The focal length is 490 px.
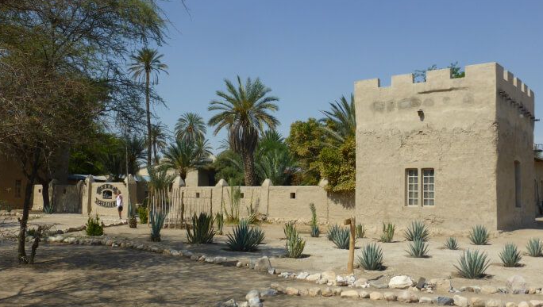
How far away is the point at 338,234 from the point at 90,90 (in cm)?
789

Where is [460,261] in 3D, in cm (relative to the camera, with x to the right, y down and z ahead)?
(412, 235, 1068)

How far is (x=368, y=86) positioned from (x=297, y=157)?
1816cm

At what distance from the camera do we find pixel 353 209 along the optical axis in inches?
875

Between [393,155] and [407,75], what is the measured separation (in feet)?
9.92

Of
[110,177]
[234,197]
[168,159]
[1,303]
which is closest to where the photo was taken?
[1,303]

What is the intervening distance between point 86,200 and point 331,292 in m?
25.9

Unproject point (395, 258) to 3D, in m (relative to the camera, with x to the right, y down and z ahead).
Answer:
(3.16, 2.67, 12.51)

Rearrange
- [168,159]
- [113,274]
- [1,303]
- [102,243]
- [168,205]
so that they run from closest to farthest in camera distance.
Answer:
[1,303]
[113,274]
[102,243]
[168,205]
[168,159]

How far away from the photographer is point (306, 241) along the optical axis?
16.2m

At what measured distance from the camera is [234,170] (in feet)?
137

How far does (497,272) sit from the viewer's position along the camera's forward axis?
10646mm

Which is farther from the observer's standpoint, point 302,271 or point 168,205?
point 168,205

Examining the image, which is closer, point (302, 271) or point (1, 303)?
point (1, 303)

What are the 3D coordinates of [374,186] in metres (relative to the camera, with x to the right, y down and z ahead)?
(3.94, 1.28, 18.84)

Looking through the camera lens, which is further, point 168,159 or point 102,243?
point 168,159

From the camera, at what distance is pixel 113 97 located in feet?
39.1

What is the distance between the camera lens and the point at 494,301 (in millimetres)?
7615

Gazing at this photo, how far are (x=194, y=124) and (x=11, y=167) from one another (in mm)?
21186

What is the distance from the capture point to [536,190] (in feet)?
88.4

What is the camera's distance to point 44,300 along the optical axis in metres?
7.73

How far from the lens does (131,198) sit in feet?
94.6

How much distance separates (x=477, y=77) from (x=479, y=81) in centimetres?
15
